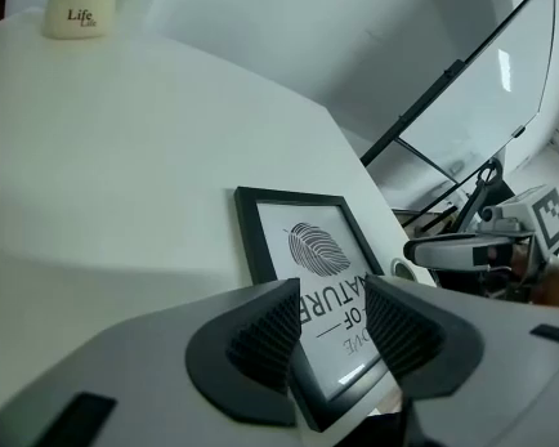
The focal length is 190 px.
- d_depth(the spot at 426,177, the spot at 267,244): 124 centimetres.
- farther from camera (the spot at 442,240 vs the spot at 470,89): The spot at 470,89.
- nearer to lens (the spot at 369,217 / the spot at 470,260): The spot at 470,260.
